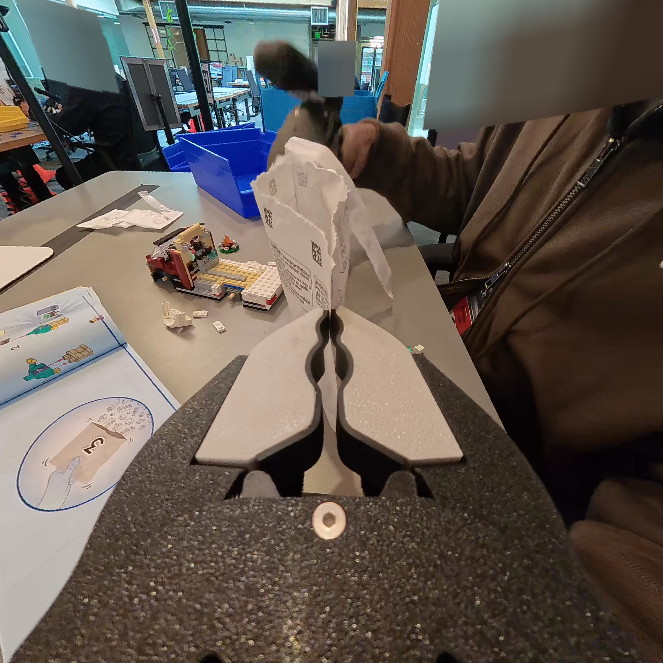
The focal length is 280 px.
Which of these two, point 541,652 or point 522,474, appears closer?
point 541,652

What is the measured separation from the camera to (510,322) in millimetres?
283

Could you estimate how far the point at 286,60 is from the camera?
0.827ft

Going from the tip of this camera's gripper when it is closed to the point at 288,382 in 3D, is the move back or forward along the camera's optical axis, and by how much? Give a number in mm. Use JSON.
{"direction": "back", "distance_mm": 60}

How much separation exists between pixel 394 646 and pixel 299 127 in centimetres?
41.5

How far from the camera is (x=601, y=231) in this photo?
213 mm

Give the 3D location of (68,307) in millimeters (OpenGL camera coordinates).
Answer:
(-308, 28, -327)

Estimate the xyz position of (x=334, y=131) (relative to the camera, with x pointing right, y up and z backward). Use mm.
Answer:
(3, 232, -323)

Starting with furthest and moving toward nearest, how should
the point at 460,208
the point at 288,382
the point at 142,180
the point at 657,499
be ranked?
the point at 142,180
the point at 460,208
the point at 657,499
the point at 288,382

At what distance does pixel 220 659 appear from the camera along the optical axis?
0.036 m

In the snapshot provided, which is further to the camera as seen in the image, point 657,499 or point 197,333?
point 197,333

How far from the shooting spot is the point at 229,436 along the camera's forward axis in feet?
0.225

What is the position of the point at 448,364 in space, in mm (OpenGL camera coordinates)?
(120, -34, -286)

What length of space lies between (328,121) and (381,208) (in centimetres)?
30.2

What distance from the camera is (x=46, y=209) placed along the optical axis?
1.830 ft

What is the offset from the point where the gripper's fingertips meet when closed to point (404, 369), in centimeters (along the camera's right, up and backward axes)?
(2.4, -2.2, 5.5)

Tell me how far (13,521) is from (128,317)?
0.679 ft

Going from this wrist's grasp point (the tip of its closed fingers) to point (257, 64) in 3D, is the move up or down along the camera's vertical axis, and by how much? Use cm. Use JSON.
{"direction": "up", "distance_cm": 24.2}

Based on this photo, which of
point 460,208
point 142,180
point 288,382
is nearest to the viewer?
point 288,382

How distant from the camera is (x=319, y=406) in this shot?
76 millimetres

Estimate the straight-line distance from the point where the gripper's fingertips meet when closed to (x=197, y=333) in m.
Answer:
0.223

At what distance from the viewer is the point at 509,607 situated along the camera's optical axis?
0.040 m

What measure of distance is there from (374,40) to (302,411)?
6.864 metres

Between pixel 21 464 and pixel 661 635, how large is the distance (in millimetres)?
385

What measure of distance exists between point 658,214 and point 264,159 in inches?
31.19

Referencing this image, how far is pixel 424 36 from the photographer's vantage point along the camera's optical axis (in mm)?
1375

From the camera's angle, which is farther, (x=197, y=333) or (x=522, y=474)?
(x=197, y=333)
